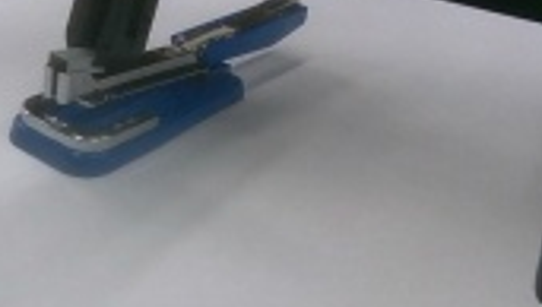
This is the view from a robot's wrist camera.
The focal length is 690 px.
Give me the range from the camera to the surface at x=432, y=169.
0.360 metres
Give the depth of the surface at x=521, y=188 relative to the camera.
0.360 metres
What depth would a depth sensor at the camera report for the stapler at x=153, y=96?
0.334 metres
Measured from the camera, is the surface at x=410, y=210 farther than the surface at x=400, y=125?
no
